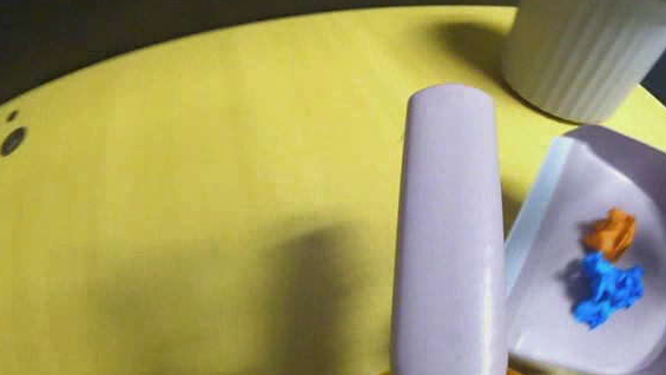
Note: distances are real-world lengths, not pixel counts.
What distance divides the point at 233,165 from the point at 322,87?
128 millimetres

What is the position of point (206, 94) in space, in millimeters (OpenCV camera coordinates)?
(-130, -101, 351)

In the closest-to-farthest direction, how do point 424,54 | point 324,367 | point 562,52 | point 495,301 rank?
point 495,301 < point 324,367 < point 562,52 < point 424,54

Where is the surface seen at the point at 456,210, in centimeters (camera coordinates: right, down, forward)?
(4.0, 0.9, 11.8)

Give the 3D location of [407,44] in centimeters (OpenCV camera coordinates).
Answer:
(8.0, -19.7, 42.0)

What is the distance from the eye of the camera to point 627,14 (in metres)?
0.206

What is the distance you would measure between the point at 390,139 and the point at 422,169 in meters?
0.187

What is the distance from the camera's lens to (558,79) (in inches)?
11.82

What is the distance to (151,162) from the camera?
11.74 inches

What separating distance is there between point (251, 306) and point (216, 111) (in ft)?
0.667

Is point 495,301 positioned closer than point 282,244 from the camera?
Yes

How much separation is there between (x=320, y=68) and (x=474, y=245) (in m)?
0.318

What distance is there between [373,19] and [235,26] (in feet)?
0.607

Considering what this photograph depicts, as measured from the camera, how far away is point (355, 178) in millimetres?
284

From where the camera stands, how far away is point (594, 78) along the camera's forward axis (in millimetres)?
273

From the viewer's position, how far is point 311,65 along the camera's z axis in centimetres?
38.3

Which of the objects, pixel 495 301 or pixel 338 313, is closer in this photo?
pixel 495 301

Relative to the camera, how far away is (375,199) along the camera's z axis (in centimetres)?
27.1

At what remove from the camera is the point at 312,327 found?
0.701ft

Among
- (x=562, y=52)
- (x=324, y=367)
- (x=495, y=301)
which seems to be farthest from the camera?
(x=562, y=52)

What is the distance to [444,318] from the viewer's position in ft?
0.334

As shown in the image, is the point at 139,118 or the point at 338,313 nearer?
the point at 338,313

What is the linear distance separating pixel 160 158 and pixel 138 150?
0.031 metres
